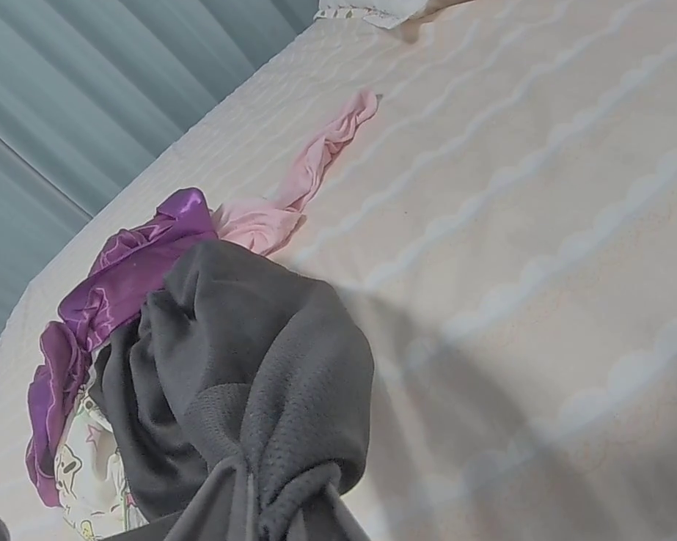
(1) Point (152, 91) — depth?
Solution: 127.6 cm
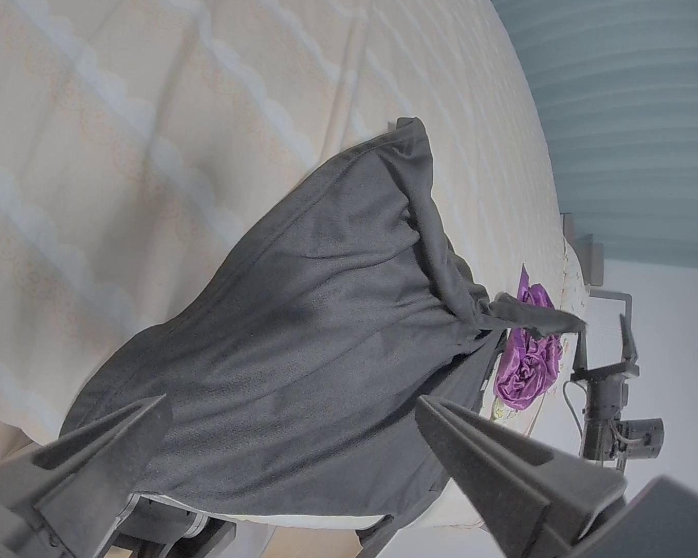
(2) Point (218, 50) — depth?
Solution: 11.8 cm
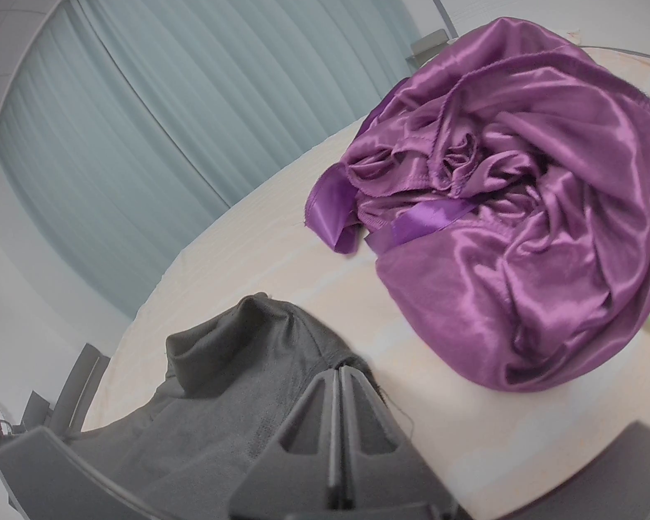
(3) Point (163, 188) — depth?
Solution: 120.4 cm
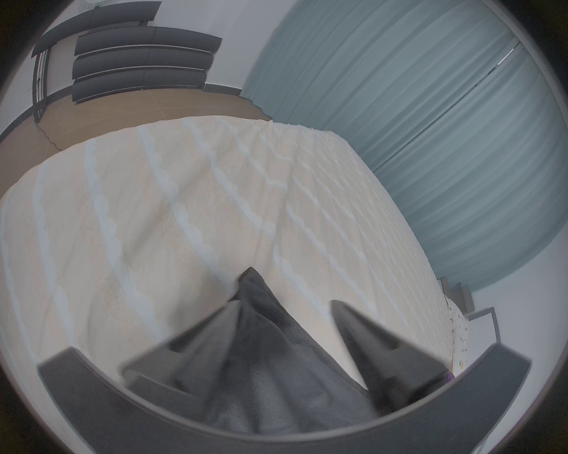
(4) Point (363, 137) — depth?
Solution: 104.5 cm
